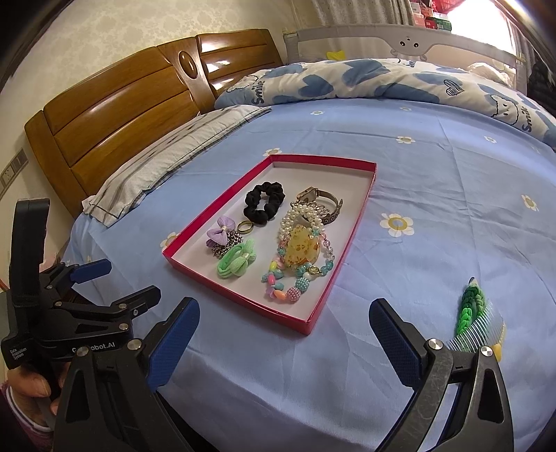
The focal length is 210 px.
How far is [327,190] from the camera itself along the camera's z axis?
0.328m

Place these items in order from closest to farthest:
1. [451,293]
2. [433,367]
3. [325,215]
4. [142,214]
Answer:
[433,367], [451,293], [325,215], [142,214]

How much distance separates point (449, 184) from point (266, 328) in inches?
14.14

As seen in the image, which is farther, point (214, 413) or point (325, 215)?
point (325, 215)

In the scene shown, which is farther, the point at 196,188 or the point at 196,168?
the point at 196,168

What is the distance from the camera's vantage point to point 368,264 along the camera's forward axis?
0.214 metres

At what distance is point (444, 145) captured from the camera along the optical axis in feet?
1.185

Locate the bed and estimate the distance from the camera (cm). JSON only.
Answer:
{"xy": [434, 181], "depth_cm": 28.8}

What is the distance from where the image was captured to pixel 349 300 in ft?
0.623

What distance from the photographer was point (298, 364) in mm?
155

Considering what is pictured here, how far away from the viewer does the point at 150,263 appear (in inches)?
11.26

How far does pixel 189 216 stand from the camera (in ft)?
1.169

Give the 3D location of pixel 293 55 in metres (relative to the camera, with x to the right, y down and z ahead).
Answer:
(0.093, -1.515, 1.290)

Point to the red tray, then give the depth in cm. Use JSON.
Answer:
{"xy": [302, 310], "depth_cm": 19.3}

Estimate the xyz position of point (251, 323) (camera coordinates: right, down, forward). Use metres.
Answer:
(-0.030, 0.081, 0.192)

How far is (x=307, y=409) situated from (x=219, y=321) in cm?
12.1

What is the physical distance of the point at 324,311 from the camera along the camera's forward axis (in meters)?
0.188

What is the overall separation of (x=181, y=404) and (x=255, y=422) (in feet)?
0.253

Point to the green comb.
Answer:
(469,318)

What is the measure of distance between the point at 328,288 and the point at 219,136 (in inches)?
26.50
